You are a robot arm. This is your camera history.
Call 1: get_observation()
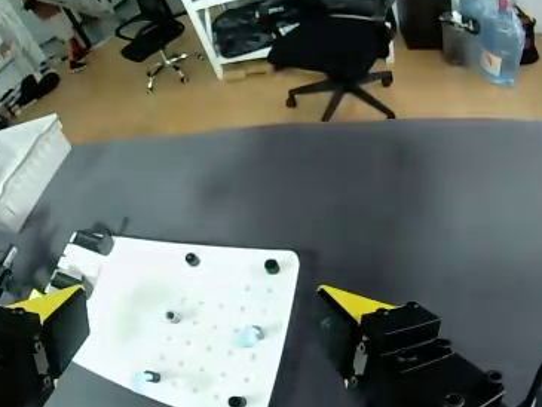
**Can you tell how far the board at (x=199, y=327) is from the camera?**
The board at (x=199, y=327) sits about 25.9 centimetres away.

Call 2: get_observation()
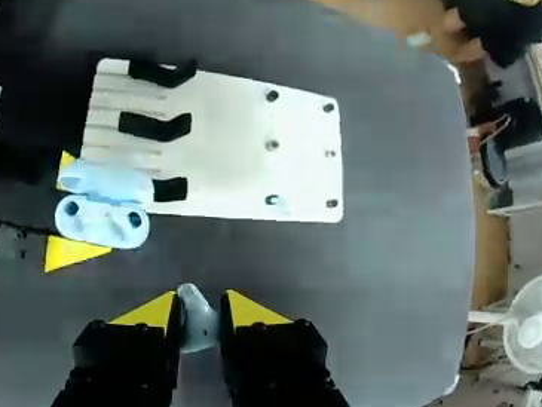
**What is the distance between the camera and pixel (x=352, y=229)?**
About 39.4 centimetres from the camera.

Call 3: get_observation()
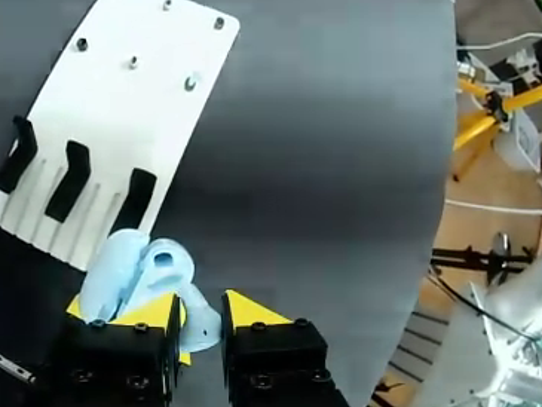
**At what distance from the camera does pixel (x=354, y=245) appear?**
Approximately 33.3 centimetres.

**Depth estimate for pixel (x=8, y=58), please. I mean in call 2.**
Close to 23.1 centimetres.

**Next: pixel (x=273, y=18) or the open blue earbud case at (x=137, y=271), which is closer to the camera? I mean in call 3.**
Pretty sure it's the open blue earbud case at (x=137, y=271).

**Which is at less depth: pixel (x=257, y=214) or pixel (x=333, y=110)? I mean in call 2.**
Pixel (x=257, y=214) is closer to the camera.

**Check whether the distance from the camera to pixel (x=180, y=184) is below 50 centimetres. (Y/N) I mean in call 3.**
Y

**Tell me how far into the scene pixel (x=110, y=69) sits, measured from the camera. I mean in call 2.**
Pixel (x=110, y=69) sits about 27.7 centimetres away.

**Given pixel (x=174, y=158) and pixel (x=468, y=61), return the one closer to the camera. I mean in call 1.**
The nearer one is pixel (x=174, y=158).

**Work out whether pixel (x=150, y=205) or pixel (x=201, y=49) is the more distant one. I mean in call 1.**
pixel (x=201, y=49)

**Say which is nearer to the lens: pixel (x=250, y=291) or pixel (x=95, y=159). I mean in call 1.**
Pixel (x=250, y=291), I think.

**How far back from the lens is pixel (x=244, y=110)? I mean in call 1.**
Somewhere near 172.8 centimetres.

